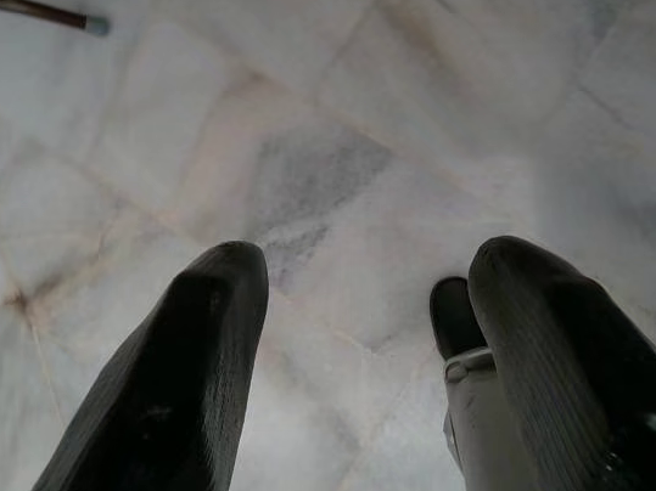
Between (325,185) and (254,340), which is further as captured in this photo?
(325,185)

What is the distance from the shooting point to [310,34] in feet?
2.220

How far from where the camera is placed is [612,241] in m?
0.621

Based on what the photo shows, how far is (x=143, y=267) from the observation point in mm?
729

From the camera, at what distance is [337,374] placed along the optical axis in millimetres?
682

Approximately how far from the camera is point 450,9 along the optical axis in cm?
64.6

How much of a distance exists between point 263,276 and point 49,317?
78.4 centimetres

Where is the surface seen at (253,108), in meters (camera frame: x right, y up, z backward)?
(-0.105, 0.193, -0.692)

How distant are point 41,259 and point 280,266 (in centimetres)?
37.8

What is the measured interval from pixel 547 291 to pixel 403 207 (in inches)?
23.45

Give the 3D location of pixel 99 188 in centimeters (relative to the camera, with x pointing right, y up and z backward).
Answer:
(-34.3, 8.5, -74.4)

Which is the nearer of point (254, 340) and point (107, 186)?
point (254, 340)

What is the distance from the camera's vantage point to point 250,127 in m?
0.694

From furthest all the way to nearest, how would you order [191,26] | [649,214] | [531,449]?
[191,26], [649,214], [531,449]

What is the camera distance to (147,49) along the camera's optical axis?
738 mm

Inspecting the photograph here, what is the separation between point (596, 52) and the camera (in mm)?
618

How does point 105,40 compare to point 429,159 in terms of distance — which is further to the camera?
point 105,40

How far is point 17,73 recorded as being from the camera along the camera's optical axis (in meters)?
0.811

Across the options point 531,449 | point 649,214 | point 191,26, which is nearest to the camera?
point 531,449

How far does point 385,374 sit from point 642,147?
44.1 centimetres

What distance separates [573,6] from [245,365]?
2.338 ft

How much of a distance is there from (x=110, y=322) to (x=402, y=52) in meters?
0.571

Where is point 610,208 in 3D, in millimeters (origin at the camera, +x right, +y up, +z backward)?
(359, 47, -620)
